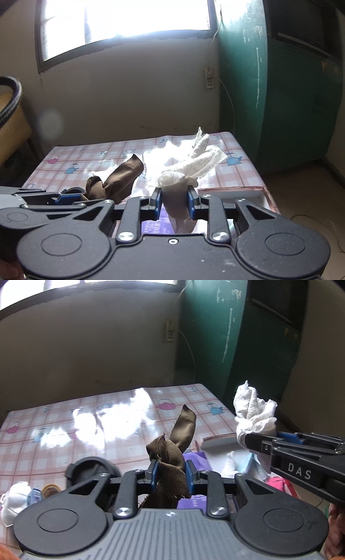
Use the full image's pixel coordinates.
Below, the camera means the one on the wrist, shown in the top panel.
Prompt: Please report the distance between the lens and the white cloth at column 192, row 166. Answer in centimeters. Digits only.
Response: 13.8

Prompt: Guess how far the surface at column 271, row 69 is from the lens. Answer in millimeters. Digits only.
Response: 524

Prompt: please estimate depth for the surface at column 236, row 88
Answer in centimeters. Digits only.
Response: 86.1

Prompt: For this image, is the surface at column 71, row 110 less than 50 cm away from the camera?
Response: no

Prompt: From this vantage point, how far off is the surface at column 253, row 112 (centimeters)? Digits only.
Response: 73.0

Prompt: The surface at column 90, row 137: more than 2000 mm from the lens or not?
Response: no

